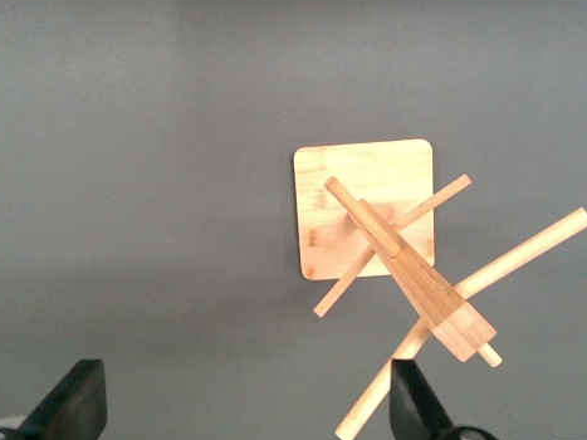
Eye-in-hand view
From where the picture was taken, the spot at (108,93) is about 554 mm away.
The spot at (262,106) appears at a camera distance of 564 mm.
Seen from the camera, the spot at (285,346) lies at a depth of 624 mm.
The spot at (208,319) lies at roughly 614 mm from the camera.
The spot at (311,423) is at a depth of 646 mm.
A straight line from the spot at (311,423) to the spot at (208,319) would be 194 mm long.
